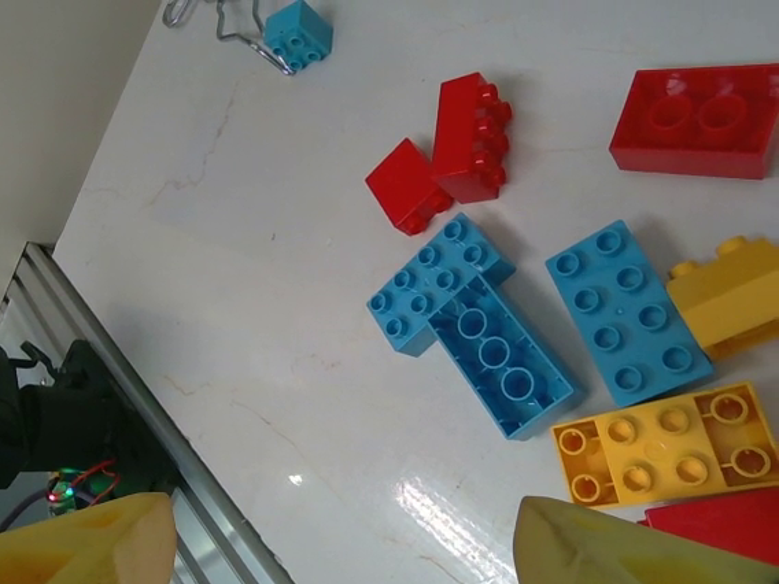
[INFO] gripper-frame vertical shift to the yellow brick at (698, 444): Down 0.036 metres.
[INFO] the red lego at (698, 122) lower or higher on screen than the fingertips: Higher.
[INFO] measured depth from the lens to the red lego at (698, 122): 0.187 metres.
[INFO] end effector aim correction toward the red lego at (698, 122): Right 0.124 metres, up 0.053 metres.
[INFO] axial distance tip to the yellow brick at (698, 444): 0.067 metres.
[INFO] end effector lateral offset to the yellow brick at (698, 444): Right 0.112 metres.
